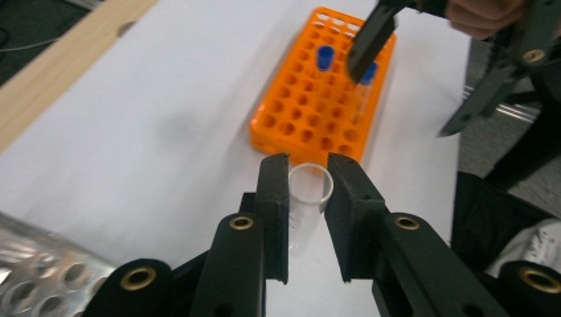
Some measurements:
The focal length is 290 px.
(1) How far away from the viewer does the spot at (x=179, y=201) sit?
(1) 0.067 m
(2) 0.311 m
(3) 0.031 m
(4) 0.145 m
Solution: (2) 0.311 m
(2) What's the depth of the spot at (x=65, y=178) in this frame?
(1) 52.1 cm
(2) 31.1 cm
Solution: (2) 31.1 cm
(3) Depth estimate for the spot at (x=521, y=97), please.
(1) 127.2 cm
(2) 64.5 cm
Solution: (1) 127.2 cm
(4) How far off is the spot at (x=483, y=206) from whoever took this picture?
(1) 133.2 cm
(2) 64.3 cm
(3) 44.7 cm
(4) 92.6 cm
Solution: (3) 44.7 cm
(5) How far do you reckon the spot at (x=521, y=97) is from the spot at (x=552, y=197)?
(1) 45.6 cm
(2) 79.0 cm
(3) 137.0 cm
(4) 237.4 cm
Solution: (1) 45.6 cm
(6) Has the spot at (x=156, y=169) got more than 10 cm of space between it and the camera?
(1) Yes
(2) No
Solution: (1) Yes
